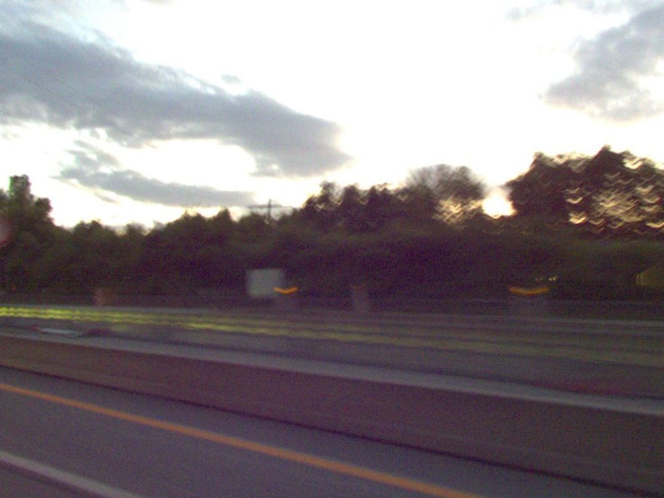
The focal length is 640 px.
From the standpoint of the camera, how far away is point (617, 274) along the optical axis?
1211 inches

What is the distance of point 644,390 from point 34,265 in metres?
70.6

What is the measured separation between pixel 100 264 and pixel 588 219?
41.6 meters

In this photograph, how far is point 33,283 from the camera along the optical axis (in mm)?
65364

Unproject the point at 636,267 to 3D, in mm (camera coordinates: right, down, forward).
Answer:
(14099, 870, 30486)

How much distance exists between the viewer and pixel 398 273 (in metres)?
38.1

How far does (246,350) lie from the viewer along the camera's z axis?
15.1 meters

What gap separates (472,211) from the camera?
54895 mm

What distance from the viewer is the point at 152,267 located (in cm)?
5289

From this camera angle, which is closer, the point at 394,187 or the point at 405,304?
the point at 405,304

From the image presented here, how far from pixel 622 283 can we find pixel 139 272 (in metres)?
37.6

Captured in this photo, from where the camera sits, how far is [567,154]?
170 feet

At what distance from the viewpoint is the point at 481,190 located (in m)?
57.3

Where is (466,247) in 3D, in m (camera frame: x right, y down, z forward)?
(7.57, -0.09, 36.88)

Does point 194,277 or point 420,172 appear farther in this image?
point 420,172

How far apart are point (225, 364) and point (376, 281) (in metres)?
28.3

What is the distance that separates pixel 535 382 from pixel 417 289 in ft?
88.8

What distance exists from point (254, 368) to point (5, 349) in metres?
4.28

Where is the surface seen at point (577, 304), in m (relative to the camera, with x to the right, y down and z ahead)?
(10.64, 2.35, 28.34)

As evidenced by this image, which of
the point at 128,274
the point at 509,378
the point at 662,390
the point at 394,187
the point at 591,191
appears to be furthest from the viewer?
the point at 394,187

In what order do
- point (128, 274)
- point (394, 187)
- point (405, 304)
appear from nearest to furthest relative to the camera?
point (405, 304) < point (128, 274) < point (394, 187)

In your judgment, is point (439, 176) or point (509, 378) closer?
point (509, 378)

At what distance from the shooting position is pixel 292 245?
45990mm
